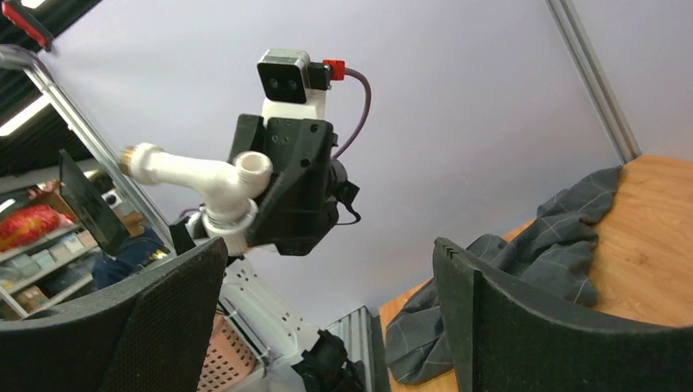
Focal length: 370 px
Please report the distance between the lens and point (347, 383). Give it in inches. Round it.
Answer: 25 in.
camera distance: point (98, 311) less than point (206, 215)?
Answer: Yes.
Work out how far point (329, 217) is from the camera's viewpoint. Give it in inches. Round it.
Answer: 18 in.
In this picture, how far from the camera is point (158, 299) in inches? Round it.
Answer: 4 in.
